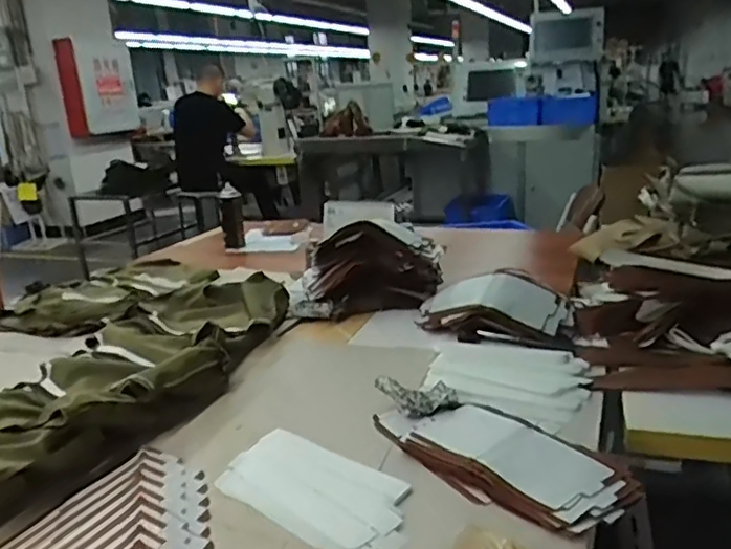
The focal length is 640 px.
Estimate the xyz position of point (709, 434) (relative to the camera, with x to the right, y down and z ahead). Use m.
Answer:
(0.433, 0.201, 0.806)

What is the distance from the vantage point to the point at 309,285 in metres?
1.420

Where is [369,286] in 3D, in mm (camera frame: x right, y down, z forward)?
(8, 26, 1406)

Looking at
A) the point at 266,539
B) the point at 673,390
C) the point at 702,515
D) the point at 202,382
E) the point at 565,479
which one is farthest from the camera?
the point at 702,515

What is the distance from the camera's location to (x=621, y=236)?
1.562 meters

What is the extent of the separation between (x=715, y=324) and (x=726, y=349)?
2.52 inches

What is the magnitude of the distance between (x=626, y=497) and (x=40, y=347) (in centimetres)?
107.8

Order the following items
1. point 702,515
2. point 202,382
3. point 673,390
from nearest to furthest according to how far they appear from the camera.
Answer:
point 673,390 → point 202,382 → point 702,515

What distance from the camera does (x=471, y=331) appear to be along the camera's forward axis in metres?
1.181

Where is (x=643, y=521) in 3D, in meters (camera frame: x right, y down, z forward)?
(0.652, 0.578, 1.500)

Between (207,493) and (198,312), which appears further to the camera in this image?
(198,312)

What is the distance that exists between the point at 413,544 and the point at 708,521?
100.9cm

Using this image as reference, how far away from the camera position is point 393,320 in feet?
4.287

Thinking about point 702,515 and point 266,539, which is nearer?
point 266,539

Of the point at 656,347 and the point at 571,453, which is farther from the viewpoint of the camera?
the point at 656,347

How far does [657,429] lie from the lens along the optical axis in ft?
2.850

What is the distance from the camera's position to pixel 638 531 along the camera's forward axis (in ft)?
5.002

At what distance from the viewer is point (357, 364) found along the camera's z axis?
1.137m

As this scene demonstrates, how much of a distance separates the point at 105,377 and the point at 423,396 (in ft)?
1.707

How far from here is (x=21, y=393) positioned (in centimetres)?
100.1

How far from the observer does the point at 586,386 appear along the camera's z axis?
956mm

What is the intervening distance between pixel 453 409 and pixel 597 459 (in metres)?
0.212

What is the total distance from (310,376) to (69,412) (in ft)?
1.321
